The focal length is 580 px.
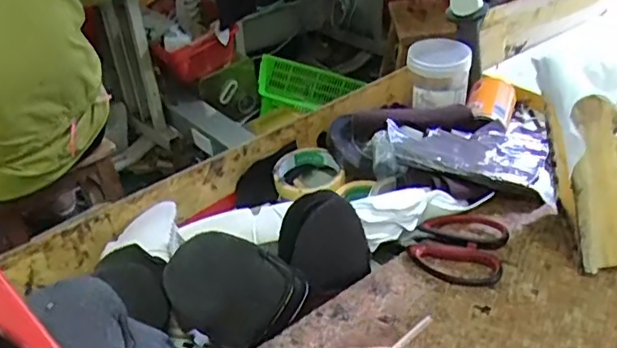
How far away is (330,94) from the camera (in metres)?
2.30

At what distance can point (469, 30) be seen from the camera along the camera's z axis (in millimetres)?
843

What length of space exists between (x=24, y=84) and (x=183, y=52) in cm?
84.6

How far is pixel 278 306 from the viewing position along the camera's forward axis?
0.49 m

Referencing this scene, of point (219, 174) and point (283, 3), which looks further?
point (283, 3)

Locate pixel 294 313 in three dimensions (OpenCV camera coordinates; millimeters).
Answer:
(-13, 129, 536)

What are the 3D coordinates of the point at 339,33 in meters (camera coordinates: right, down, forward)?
(0.145, -0.651, 2.681)

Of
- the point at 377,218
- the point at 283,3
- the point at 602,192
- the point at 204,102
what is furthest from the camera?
the point at 283,3

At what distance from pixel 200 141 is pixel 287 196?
1239 millimetres

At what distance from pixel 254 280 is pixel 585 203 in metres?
0.29

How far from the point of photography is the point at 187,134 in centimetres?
209.2

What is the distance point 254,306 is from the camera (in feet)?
1.60

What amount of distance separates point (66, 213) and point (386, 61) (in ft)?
4.25

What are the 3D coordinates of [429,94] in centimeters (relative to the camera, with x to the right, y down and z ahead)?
(16.4, -10.7, 77.8)

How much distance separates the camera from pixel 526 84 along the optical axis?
0.93 m

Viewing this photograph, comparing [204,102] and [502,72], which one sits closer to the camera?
[502,72]

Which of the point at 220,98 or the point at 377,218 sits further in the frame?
the point at 220,98

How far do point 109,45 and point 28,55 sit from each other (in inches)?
38.64

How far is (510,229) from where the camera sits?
0.62m

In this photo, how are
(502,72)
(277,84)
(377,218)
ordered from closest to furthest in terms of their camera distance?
(377,218) < (502,72) < (277,84)

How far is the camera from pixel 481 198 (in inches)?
24.77

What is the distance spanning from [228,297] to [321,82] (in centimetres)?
181.0

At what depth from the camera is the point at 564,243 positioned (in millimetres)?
598
